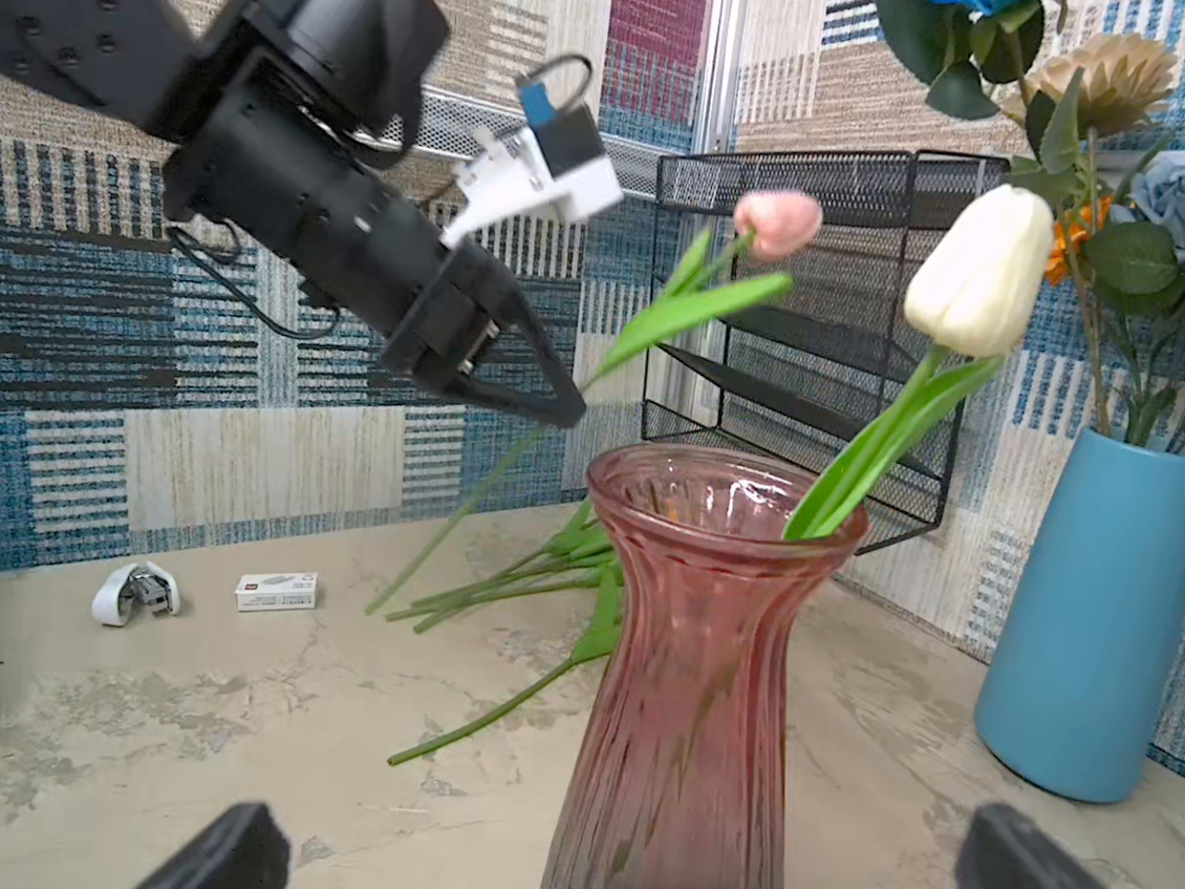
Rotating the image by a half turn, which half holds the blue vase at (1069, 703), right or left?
Left
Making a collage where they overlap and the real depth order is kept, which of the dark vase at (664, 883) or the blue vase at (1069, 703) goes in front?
The dark vase
